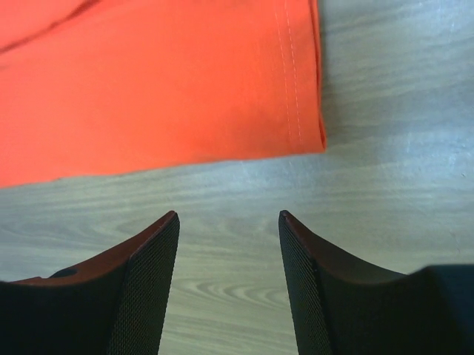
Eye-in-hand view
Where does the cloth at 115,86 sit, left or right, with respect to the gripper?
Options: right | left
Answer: left
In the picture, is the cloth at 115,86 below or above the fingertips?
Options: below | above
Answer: above
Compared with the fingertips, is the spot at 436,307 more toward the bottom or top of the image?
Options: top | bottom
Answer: bottom
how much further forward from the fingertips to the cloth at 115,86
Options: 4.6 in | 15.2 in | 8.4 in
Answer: 4.6 in
